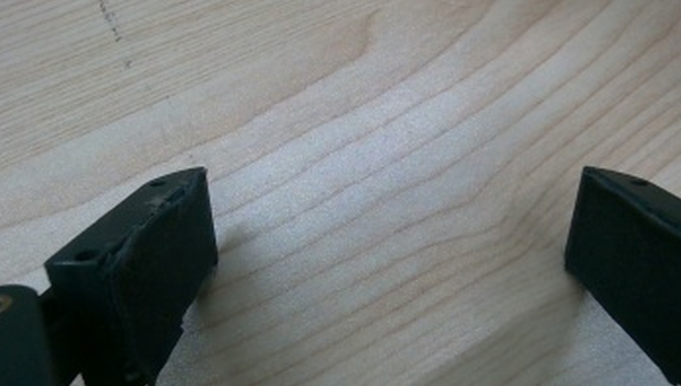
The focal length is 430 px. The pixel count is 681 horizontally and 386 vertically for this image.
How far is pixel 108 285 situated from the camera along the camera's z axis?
6.2cm

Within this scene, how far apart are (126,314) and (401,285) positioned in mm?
56

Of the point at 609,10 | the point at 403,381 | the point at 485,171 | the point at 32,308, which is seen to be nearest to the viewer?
the point at 32,308

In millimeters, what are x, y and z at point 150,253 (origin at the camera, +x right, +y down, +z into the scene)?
(-31, 10, 71)

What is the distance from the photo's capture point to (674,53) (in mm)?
122

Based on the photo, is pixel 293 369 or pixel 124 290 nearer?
pixel 124 290

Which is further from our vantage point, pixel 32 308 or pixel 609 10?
pixel 609 10

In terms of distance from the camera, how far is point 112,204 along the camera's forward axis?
107 mm

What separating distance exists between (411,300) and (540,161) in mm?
51

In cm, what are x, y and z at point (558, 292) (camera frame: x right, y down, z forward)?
(5.0, 2.3, 9.4)

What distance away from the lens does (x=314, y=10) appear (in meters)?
0.133

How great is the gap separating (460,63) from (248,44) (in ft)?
0.205

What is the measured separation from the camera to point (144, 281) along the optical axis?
0.069m

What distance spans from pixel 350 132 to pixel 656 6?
108mm

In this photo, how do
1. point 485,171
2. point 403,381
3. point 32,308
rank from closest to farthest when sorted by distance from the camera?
point 32,308, point 403,381, point 485,171

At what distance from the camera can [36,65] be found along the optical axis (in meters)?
0.127

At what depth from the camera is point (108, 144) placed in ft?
0.377

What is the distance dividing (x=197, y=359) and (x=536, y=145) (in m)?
0.097

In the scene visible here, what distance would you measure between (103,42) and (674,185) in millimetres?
163

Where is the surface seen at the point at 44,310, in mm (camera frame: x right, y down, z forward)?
(-43, 17, 64)

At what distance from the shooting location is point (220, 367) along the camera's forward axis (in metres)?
0.090

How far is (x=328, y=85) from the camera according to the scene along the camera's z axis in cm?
12.1

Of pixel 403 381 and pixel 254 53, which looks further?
pixel 254 53
